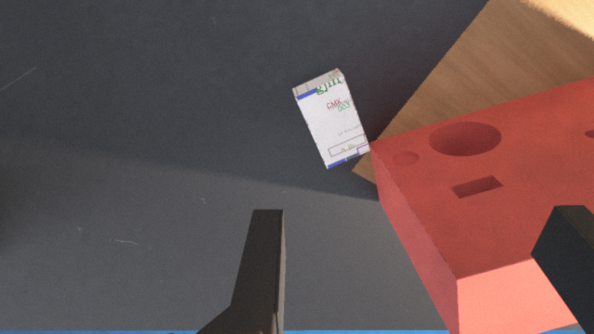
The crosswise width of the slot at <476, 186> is 12 mm.
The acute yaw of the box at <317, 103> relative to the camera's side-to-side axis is 67 deg.
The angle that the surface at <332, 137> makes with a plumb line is 90 deg.
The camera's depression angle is 59 deg.
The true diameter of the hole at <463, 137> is 48 mm.
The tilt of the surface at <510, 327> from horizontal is 0 deg.
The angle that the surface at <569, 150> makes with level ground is 90 deg.
